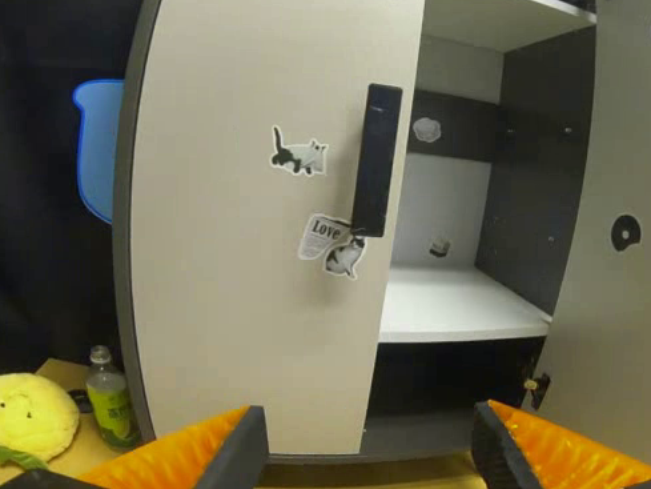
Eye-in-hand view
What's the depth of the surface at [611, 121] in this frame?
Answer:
I'd say 37.3 centimetres.
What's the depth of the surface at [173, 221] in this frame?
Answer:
I'd say 38.1 centimetres.
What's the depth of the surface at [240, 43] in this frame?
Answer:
I'd say 34.1 centimetres.
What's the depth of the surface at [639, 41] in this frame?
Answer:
I'd say 30.6 centimetres.
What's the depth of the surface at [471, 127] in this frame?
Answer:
I'd say 65.7 centimetres.
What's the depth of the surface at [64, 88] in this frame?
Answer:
I'd say 66.2 centimetres.
